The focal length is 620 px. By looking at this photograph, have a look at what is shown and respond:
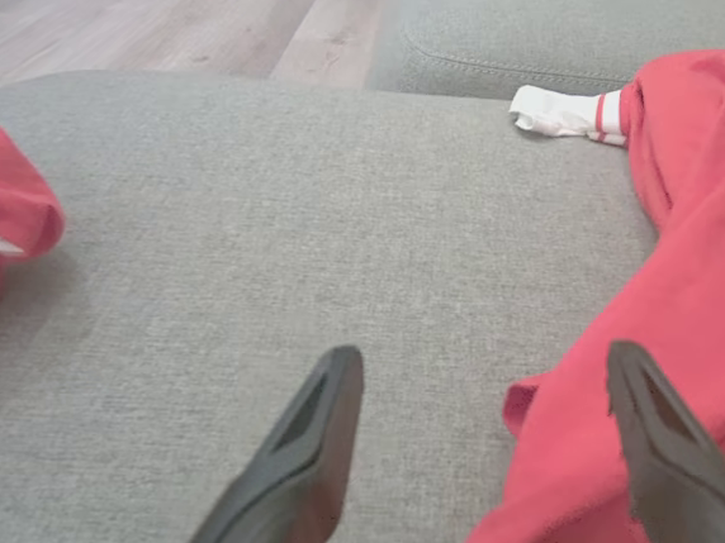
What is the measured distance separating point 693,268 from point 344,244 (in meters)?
0.128

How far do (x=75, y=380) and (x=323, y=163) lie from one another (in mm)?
145

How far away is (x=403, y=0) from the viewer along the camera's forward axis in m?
0.648

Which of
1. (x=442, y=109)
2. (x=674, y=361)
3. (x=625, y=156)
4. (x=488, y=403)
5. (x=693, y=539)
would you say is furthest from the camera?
(x=442, y=109)

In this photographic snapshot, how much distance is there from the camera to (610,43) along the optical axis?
1.744 ft

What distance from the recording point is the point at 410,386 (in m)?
0.188

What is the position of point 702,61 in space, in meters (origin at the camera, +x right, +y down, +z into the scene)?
(0.172, -0.109, 0.297)

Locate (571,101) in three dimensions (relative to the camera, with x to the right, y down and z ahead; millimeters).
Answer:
(116, -95, 337)

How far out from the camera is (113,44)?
1418 mm

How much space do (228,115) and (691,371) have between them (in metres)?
0.272

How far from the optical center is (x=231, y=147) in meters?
0.313

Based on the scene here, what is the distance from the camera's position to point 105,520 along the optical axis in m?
0.163

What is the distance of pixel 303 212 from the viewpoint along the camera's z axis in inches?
10.41

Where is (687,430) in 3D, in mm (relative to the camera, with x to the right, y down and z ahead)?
(43, 21, 76)

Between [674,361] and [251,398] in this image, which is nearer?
[674,361]

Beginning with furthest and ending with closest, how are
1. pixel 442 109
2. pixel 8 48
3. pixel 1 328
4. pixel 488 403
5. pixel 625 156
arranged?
pixel 8 48, pixel 442 109, pixel 625 156, pixel 1 328, pixel 488 403

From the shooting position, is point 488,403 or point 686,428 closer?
point 686,428

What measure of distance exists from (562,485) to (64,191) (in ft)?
0.796

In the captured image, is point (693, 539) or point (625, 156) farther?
point (625, 156)

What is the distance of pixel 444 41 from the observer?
552 mm

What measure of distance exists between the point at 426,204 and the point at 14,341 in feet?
0.502

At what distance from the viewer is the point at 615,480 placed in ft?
0.390
